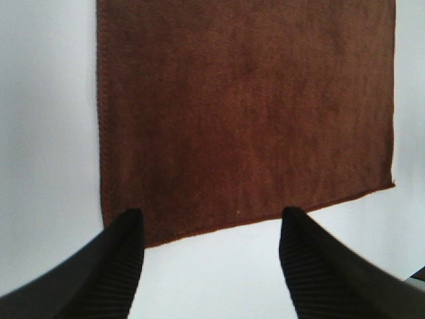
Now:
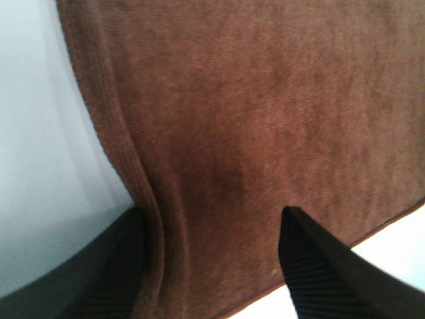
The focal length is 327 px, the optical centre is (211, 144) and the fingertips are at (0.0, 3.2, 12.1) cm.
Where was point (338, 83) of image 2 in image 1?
[294, 82]
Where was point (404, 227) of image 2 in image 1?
[346, 208]
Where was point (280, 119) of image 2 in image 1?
[248, 99]
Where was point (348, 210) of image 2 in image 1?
[299, 182]
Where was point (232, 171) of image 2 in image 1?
[211, 128]
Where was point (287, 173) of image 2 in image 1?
[252, 140]
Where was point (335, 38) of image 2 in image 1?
[293, 49]
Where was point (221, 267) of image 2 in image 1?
[199, 195]
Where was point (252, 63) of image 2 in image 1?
[229, 54]
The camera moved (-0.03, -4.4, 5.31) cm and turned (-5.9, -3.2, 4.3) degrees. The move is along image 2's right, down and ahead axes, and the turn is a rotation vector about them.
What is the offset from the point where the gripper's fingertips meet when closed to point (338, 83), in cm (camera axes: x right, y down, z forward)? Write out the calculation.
Match in image 1: (294, 82)
Lens distortion: small
With the camera's turn undone = (294, 82) rotated by (5.9, 3.2, -4.3) degrees = (310, 38)
Parallax in y = 38 - 83 = -45 px
Pixels from centre = 38 - 144 = -106 px
Depth = (focal length * move down - pixels from centre * move ahead) / parallax = (327 * (-4.4) - (-106) * 5.31) / (-45) = (-1438.8 - (-562.86)) / (-45) = -875.94 / (-45) = 19.5 cm
Right of the camera = (x - centre x) * depth / focal length = (338 - 211) * 19.5 / 327 = 7.6 cm
Down from the camera = (y - centre y) * depth / focal length = (83 - 144) * 19.5 / 327 = -3.6 cm
From the fingertips = (right, down, depth) - fingertips = (7.6, -3.6, 19.5) - (0.0, 3.2, 12.1) = (7.6, -6.8, 7.4) cm
Between the fingers? no
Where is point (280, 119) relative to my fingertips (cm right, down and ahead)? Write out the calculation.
Match in image 1: (248, 99)
Lens distortion: small
With the camera's turn undone = (248, 99) rotated by (5.9, 3.2, -4.3) degrees = (263, 60)
Parallax in y = 60 - 119 = -59 px
Pixels from centre = 60 - 144 = -84 px
Depth = (focal length * move down - pixels from centre * move ahead) / parallax = (327 * (-4.4) - (-84) * 5.31) / (-59) = (-1438.8 - (-446.04)) / (-59) = -992.76 / (-59) = 16.8 cm
Right of the camera = (x - centre x) * depth / focal length = (280 - 211) * 16.8 / 327 = 3.5 cm
Down from the camera = (y - centre y) * depth / focal length = (119 - 144) * 16.8 / 327 = -1.3 cm
From the fingertips = (right, down, depth) - fingertips = (3.5, -1.3, 16.8) - (0.0, 3.2, 12.1) = (3.5, -4.5, 4.7) cm
Between the fingers? no
